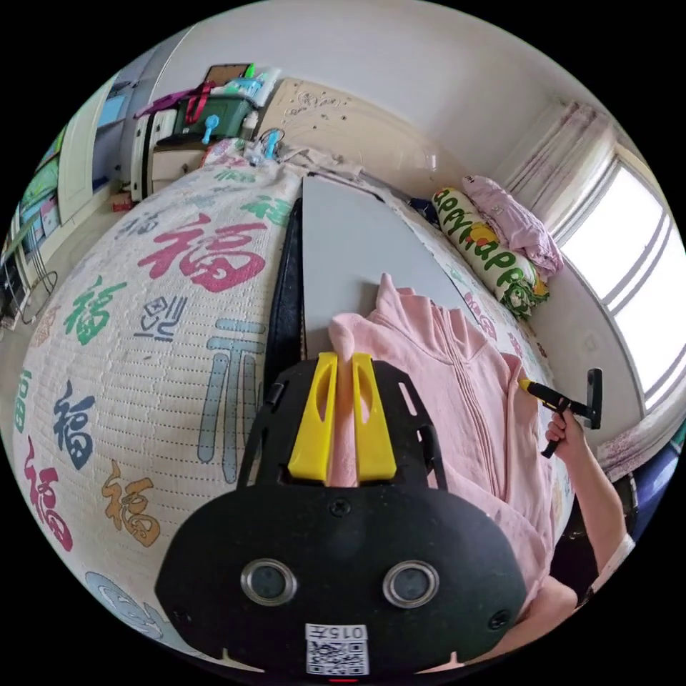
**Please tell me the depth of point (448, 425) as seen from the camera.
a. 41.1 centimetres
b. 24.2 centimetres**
b

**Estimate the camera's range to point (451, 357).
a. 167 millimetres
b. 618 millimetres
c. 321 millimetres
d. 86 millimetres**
c

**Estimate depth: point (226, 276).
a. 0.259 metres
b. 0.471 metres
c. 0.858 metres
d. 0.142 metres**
a

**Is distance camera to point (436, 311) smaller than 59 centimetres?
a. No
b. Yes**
b

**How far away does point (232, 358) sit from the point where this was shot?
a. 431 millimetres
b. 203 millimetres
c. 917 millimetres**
b

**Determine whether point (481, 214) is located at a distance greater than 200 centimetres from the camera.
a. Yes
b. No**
b

